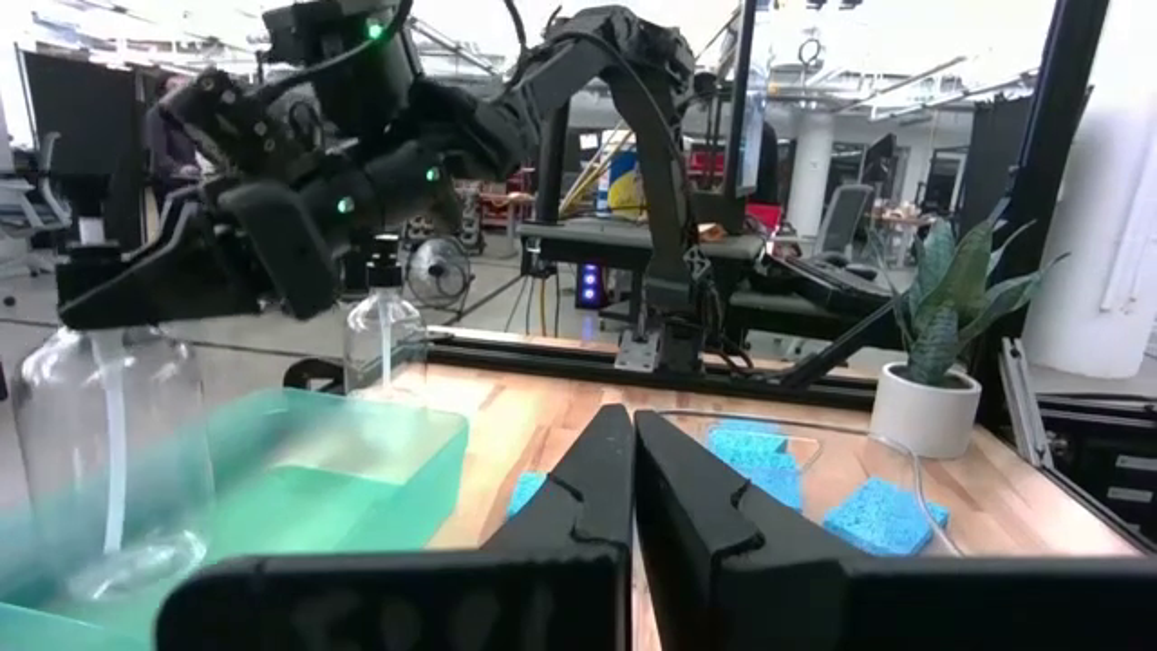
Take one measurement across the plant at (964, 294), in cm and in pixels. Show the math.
Actual span: about 10.5 cm
Edges: (916, 247), (992, 322)
Span in pixels = sqrt((992 - 916)^2 + (322 - 247)^2) = 107 px
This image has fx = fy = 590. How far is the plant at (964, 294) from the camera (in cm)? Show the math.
Distance from the camera = focal length * actual span / span in pixels = 590 * 10.5 / 107 = 57.9 cm
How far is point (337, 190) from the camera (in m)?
0.317
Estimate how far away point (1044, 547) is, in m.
0.468
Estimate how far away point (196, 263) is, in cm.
28.5
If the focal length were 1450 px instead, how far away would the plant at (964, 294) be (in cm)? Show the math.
Distance from the camera = focal length * actual span / span in pixels = 1450 * 10.5 / 107 = 142.3 cm
